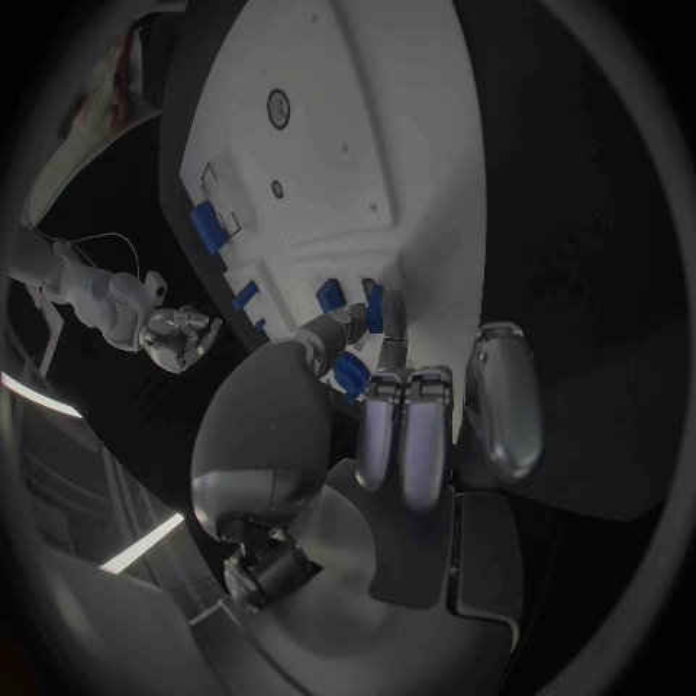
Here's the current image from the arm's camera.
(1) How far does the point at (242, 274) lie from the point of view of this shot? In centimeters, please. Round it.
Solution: Around 25 centimeters.
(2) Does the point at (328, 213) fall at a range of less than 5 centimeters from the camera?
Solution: no
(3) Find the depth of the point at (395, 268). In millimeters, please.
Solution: Approximately 119 millimeters.
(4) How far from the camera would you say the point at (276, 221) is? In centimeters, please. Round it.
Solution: Approximately 16 centimeters.
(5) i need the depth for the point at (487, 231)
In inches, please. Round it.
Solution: Somewhere near 3 inches.
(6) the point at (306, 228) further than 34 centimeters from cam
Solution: no
